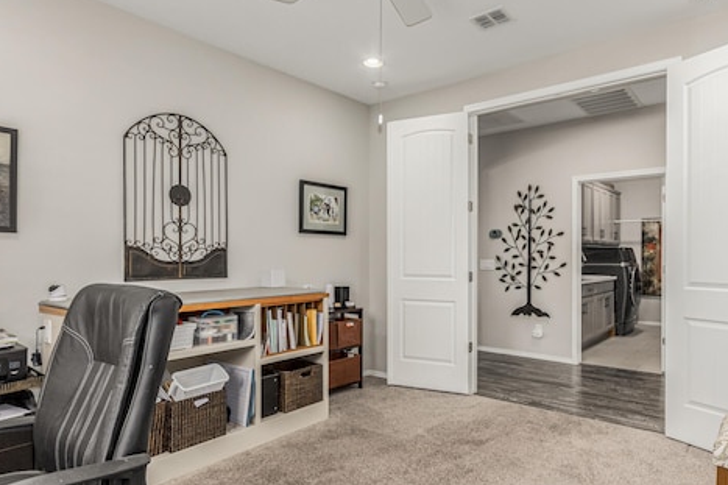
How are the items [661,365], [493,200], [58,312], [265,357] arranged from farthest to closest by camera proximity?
[493,200] → [661,365] → [265,357] → [58,312]

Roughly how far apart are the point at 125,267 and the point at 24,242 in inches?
21.4

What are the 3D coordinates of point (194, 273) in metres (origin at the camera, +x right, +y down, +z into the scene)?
(-1.17, 0.22, 3.51)

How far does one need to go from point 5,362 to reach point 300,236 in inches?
89.7

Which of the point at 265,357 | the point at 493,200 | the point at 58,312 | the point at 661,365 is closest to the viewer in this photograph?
the point at 58,312

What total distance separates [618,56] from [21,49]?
12.0ft

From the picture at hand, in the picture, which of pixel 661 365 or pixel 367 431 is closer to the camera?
pixel 367 431

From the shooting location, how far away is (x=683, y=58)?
119 inches

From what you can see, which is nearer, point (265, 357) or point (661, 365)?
point (265, 357)

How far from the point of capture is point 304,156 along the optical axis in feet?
14.2

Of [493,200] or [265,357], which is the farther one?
[493,200]

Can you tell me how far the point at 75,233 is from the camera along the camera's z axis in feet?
9.81

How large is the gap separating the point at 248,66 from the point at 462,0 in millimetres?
1761

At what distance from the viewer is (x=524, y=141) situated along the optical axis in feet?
18.2

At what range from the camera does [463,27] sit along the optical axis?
3.28 m

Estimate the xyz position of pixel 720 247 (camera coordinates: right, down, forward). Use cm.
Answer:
(203, 3, 260)

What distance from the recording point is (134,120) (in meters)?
3.26

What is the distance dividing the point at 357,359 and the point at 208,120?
2236 millimetres

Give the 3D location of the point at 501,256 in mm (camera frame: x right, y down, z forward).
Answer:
(1657, 172, 5715)

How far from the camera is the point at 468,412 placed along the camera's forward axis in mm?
3478

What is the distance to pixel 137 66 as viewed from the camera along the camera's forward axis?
3282 millimetres

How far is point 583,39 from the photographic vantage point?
338cm

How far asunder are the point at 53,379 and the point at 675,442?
10.5 feet
